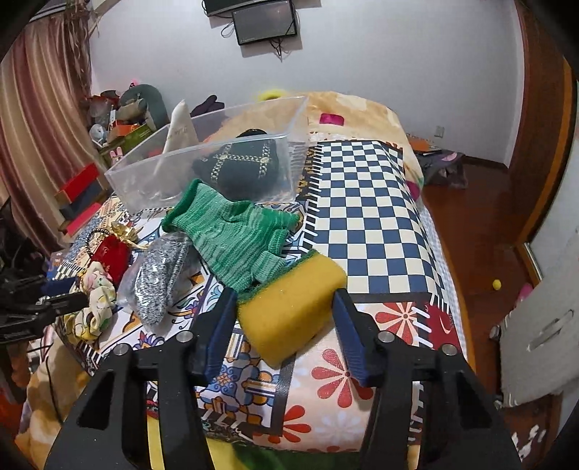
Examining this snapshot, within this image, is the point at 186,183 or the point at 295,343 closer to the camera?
the point at 295,343

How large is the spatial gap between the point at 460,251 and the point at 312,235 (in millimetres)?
1107

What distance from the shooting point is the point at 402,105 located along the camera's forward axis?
4.084ft

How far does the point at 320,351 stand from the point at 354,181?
177mm

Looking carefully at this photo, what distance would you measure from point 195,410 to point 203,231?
0.138m

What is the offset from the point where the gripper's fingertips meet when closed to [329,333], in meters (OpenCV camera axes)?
(0.028, 0.022, 0.000)

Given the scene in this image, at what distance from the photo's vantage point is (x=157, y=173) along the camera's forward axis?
21.7 cm

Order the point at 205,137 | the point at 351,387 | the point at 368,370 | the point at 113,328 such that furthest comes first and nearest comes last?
the point at 205,137 → the point at 113,328 → the point at 351,387 → the point at 368,370

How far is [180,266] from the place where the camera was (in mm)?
159

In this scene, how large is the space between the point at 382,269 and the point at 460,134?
6.472 feet

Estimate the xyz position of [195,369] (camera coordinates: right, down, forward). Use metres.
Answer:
(-0.030, 0.044, 0.062)

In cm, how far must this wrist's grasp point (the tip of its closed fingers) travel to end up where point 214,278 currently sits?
7.0

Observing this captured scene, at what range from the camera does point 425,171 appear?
1183 millimetres

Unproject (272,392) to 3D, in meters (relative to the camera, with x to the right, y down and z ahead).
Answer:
(-0.006, 0.088, 0.107)

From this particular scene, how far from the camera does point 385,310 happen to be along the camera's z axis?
131mm

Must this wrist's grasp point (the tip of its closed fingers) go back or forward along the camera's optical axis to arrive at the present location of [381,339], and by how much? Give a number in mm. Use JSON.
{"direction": "back", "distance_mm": 57}

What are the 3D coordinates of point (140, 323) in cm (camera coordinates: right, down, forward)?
(-11.9, 7.0, 15.0)

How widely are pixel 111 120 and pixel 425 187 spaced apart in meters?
2.450

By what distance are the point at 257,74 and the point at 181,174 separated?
1.527 metres

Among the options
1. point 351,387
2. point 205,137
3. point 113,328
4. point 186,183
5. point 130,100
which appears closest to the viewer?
point 351,387

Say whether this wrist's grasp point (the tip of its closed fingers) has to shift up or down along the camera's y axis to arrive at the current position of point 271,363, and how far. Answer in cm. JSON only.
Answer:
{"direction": "down", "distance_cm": 3.3}

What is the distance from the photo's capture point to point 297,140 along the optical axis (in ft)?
0.681

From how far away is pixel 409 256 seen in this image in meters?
0.154

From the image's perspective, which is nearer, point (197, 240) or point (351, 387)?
point (351, 387)

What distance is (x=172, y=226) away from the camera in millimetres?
175

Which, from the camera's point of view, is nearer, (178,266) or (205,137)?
(178,266)

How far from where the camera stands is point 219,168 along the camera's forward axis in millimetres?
199
